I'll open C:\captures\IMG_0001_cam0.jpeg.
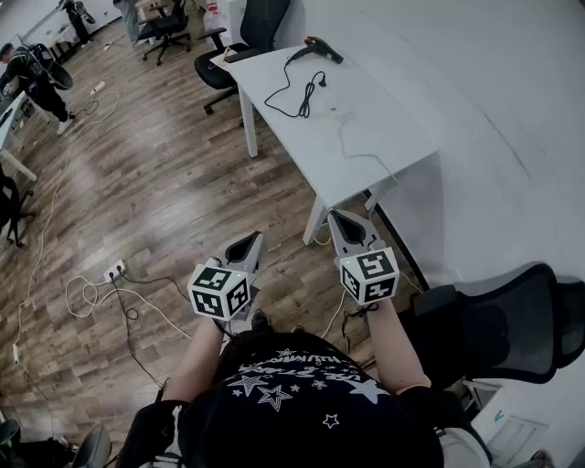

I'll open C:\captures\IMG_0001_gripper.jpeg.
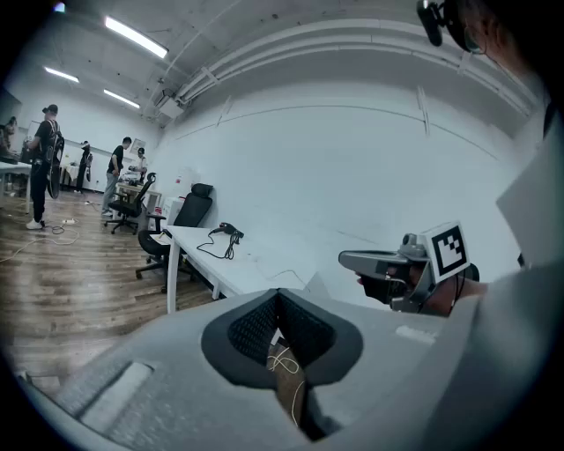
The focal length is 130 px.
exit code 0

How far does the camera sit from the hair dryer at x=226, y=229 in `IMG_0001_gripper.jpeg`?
Approximately 1091 millimetres.
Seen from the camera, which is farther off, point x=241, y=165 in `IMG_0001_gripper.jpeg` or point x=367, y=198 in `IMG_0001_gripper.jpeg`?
point x=241, y=165 in `IMG_0001_gripper.jpeg`
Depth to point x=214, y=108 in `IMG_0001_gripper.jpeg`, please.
The depth is 1875 millimetres.
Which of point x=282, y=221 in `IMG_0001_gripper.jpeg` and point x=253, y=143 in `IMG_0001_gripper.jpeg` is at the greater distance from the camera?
Point x=253, y=143 in `IMG_0001_gripper.jpeg`, I'd say.
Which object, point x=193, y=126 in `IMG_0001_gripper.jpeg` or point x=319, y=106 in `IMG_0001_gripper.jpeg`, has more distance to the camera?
Point x=193, y=126 in `IMG_0001_gripper.jpeg`, by depth.
